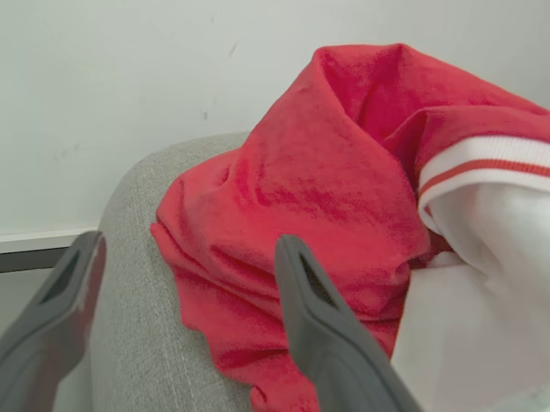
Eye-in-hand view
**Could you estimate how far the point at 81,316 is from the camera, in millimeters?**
80 millimeters.

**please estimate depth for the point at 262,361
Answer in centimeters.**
17.1 centimeters.

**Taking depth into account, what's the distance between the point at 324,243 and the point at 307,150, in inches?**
1.6 inches.

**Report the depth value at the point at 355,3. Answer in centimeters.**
58.6 centimeters.

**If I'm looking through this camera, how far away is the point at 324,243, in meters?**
0.168 meters.

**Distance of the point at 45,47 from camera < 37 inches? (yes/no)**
Yes.

